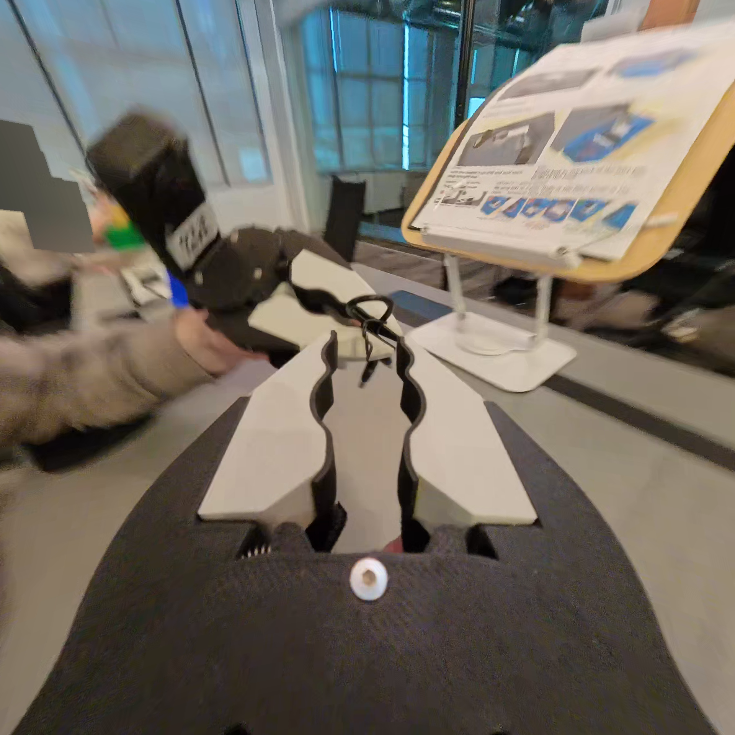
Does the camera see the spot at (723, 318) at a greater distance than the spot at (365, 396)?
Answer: yes
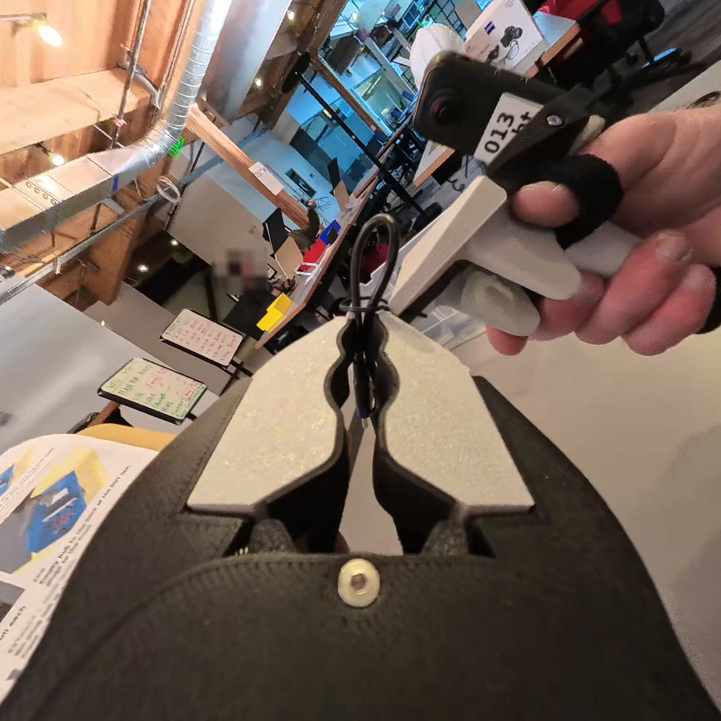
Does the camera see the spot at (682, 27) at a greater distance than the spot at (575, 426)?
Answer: yes
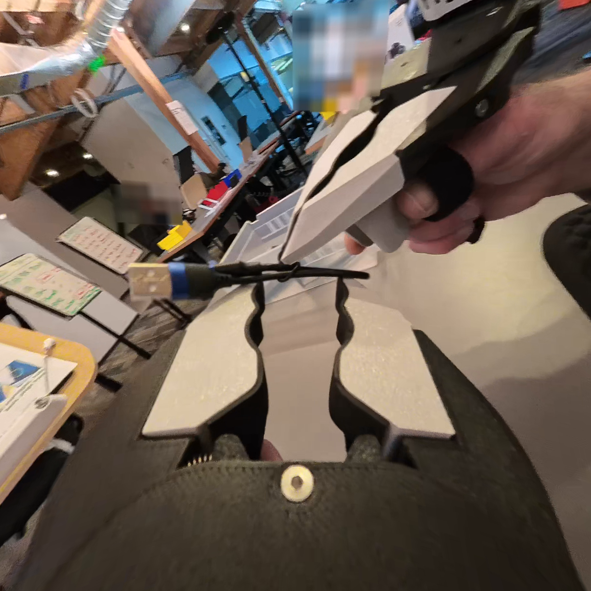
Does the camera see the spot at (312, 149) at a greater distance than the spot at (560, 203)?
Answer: yes
